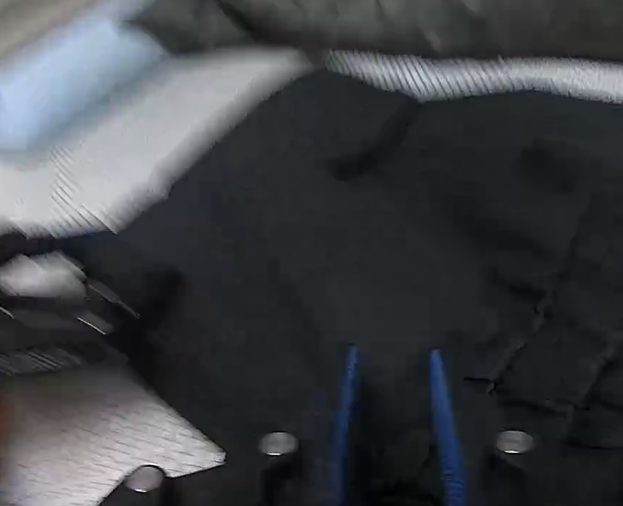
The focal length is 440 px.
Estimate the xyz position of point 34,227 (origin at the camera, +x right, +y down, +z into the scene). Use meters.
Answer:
(-0.307, -0.026, 0.413)

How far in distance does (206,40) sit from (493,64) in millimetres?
509

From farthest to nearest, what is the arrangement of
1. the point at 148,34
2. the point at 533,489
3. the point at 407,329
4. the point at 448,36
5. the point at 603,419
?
the point at 148,34 > the point at 448,36 > the point at 407,329 > the point at 603,419 > the point at 533,489

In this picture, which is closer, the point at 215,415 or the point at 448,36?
the point at 215,415

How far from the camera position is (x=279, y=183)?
244mm

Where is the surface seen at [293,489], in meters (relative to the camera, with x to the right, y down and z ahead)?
(-0.005, 0.044, 0.074)

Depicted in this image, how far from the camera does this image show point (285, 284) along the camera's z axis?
0.647 ft

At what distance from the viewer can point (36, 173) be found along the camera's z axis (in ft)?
1.857

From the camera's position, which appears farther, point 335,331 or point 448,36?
point 448,36

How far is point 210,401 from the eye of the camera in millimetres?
175

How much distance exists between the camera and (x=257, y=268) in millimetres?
209

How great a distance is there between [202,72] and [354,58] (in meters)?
0.282

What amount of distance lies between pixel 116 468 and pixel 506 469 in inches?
7.01

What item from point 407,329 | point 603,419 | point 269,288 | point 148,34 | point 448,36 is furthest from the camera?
point 148,34

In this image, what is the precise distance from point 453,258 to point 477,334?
0.042 m

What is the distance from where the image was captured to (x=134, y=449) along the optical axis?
18.1 centimetres

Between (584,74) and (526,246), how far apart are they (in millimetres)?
308

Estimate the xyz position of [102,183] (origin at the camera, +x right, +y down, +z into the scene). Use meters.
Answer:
(-0.227, -0.072, 0.431)

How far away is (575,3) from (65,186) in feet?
1.955

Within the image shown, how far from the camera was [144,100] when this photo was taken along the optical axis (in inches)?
25.80

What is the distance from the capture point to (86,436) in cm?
19.3

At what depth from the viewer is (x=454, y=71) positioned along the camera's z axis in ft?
1.406

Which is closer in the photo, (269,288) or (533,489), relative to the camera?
(533,489)
